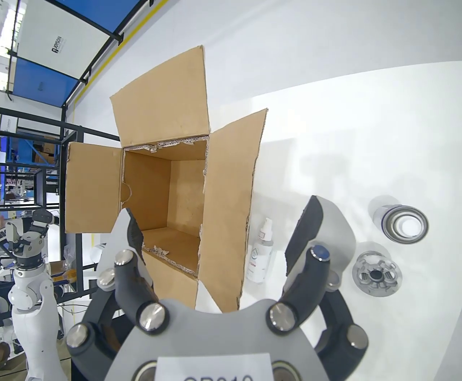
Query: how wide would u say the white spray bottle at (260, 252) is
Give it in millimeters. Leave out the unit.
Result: 38
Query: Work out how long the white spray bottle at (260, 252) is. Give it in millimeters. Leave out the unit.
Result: 133
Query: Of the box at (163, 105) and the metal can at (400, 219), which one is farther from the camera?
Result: box
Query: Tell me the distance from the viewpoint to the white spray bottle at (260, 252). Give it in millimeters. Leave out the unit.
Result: 355
